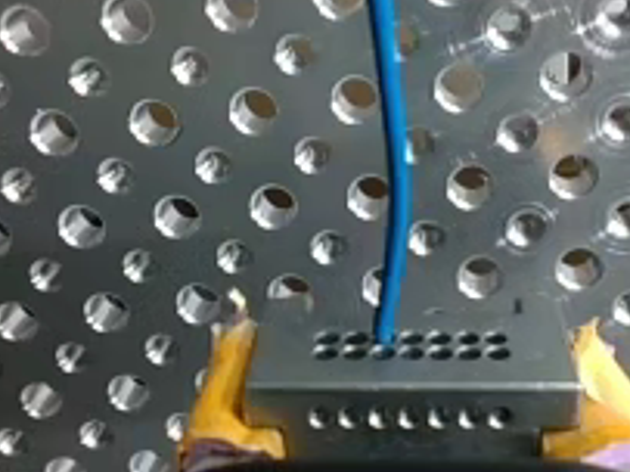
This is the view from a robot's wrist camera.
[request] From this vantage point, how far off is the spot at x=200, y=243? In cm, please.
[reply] Approx. 19.6 centimetres.
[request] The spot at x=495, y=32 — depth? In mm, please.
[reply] Approx. 171 millimetres.
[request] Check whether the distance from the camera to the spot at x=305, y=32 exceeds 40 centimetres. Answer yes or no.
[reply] No.
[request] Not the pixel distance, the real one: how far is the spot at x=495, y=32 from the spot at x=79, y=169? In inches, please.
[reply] Approx. 3.4 inches.
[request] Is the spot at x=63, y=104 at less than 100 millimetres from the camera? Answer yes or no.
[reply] No.
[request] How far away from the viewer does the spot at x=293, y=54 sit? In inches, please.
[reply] Approx. 7.1 inches.
